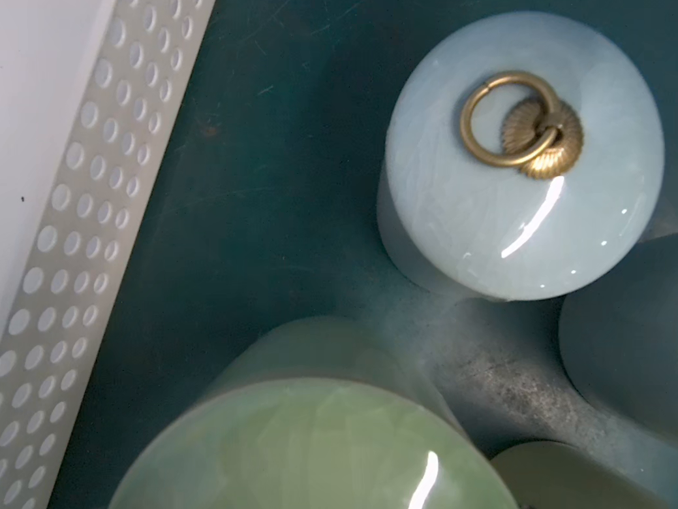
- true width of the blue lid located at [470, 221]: 0.079 m
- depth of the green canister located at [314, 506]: 0.066 m
